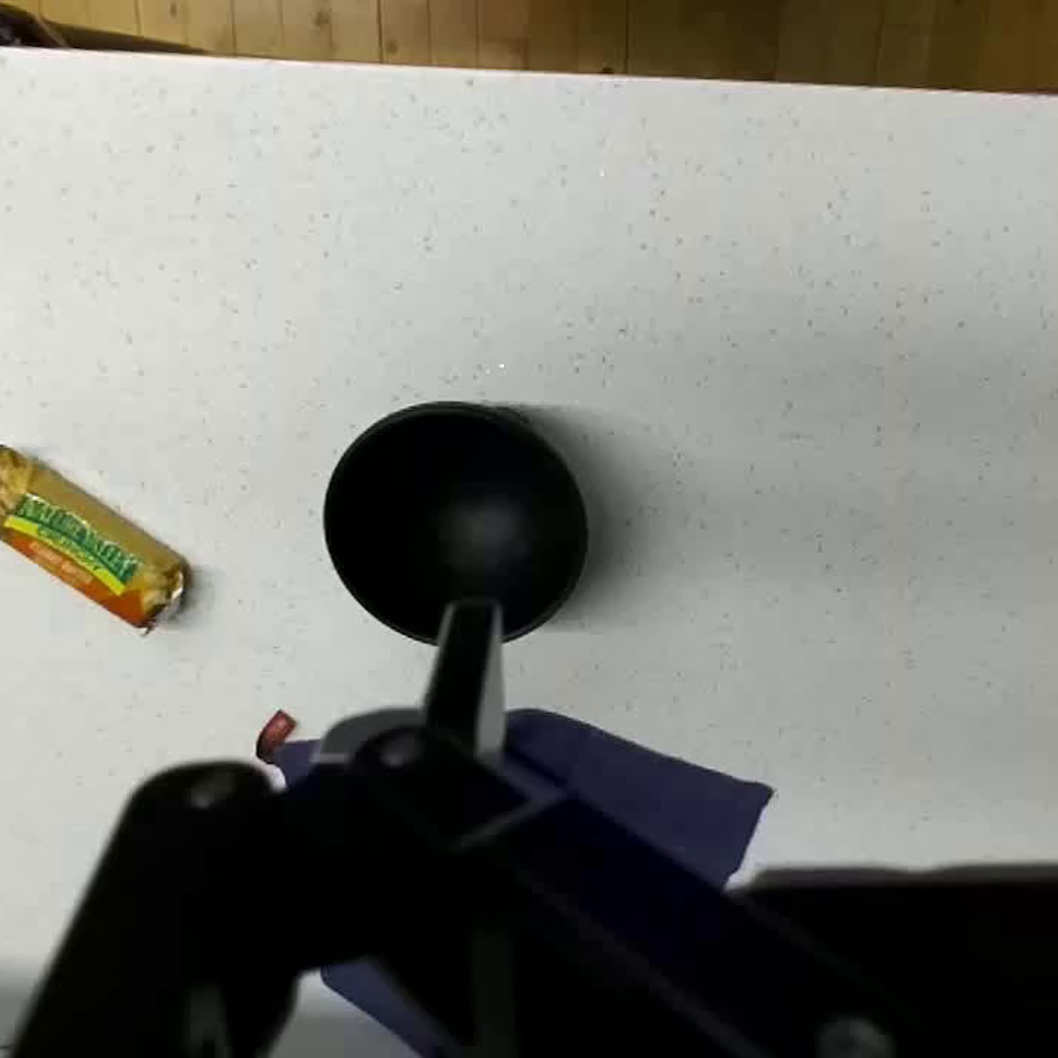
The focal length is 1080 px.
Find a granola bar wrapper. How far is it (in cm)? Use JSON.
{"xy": [59, 526], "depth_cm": 54.8}
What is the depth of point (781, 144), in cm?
47.1
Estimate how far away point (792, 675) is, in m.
0.57
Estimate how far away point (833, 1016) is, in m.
0.07
